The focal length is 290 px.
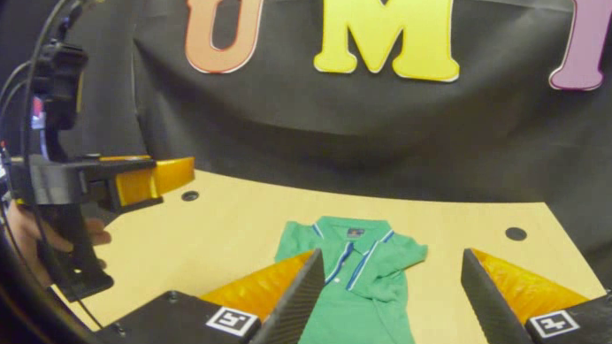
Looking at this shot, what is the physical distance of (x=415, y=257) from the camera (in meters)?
0.490

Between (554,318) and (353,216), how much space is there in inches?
23.81

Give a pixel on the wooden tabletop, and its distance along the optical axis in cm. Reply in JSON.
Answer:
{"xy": [233, 230], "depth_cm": 62.7}

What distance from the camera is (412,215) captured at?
632 millimetres

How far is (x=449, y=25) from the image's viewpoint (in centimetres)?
46.5

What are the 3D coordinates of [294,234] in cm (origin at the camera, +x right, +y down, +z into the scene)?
(-3.2, 15.3, 60.5)

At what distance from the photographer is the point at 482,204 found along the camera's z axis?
0.626 metres

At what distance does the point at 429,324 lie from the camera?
0.363m

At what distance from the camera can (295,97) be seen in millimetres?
712

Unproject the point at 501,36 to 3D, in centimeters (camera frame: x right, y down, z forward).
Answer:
(39.5, -32.0, 42.4)

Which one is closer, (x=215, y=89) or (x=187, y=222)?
(x=187, y=222)

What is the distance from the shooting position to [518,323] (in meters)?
0.064

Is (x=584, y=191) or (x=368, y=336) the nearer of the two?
(x=368, y=336)

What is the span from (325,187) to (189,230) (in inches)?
16.21

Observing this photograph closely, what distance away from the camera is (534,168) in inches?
21.30

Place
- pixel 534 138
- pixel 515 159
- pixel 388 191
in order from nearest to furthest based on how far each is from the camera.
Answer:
pixel 534 138 < pixel 515 159 < pixel 388 191

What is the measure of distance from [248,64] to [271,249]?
53.2 centimetres

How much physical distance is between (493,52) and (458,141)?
257 mm
